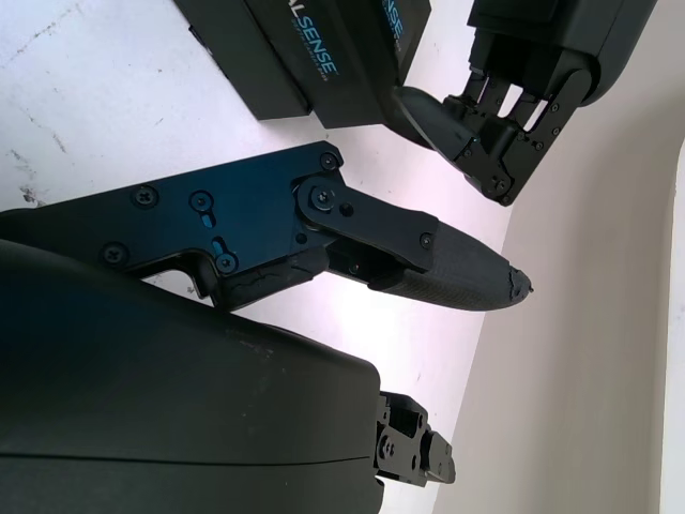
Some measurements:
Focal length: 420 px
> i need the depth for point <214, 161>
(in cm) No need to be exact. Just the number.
22
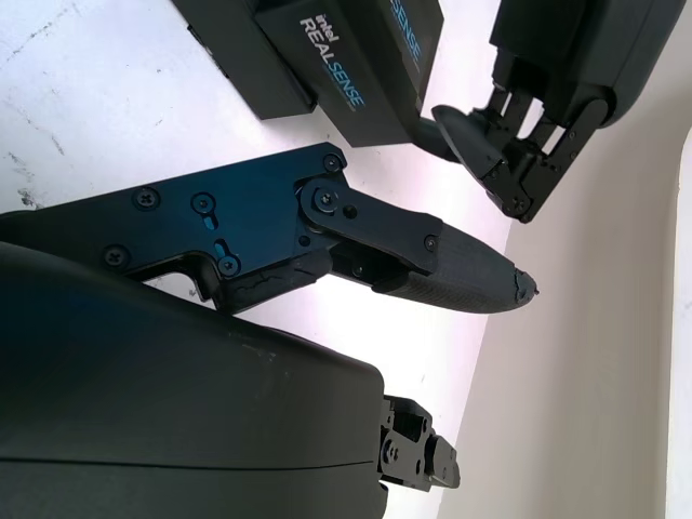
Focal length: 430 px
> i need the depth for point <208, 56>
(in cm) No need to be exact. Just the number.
20
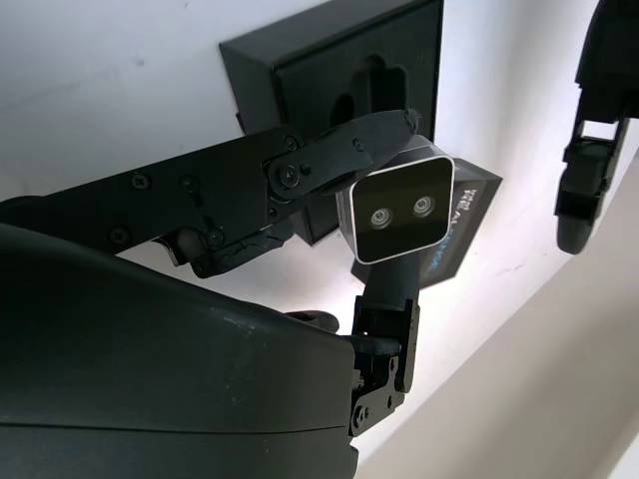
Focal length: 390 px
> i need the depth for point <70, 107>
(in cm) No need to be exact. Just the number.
13
